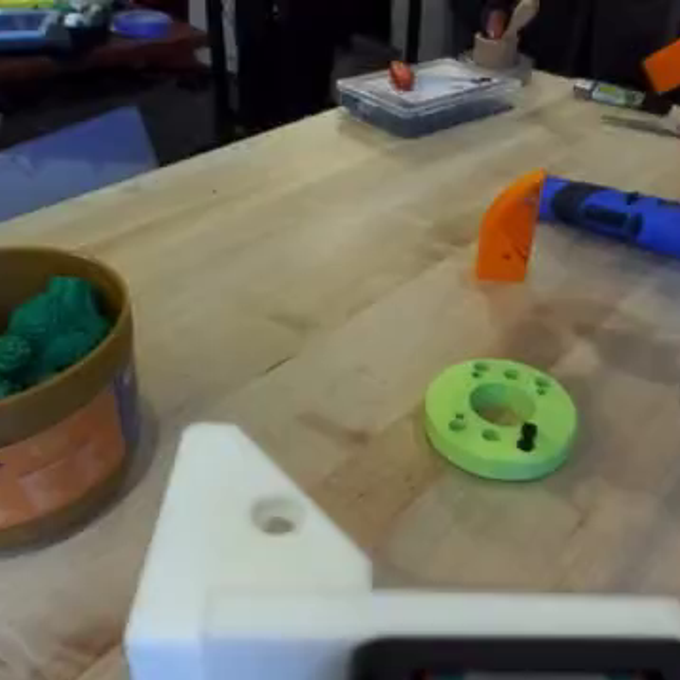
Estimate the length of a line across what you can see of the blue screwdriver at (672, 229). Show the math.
True size ≈ 4.3 cm
Opposite edges: (668, 254), (678, 202)
Size in the image = sqrt((678 - 668)^2 + (254 - 202)^2) = 53 px
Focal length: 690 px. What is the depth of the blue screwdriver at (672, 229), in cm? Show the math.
Distance = focal length * true size / size in the image = 690 * 4.3 / 53 = 56.0 cm
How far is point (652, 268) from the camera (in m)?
0.58
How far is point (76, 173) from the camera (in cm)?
156.9
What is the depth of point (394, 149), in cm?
76.5
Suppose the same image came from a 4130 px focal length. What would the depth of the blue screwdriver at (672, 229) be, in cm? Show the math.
Distance = focal length * true size / size in the image = 4130 * 4.3 / 53 = 335.1 cm
